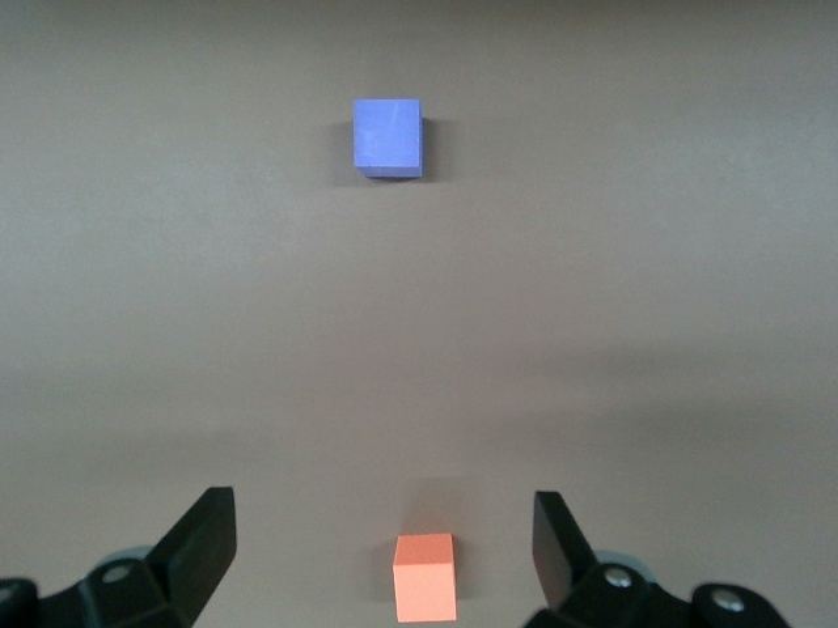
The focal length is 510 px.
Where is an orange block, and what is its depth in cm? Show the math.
Position in the image: (427, 577)
Edge pixels: (393, 579), (454, 576)
Size in pixels = sqrt((454 - 393)^2 + (579 - 576)^2) = 61 px
Actual size: about 6.2 cm
Distance = focal length * actual size / size in pixels = 510 * 6.2 / 61 = 51.8 cm
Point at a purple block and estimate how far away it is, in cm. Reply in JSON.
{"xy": [389, 136], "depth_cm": 45.8}
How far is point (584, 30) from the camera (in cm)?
50.0
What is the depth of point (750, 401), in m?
0.537
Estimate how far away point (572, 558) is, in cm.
11.4
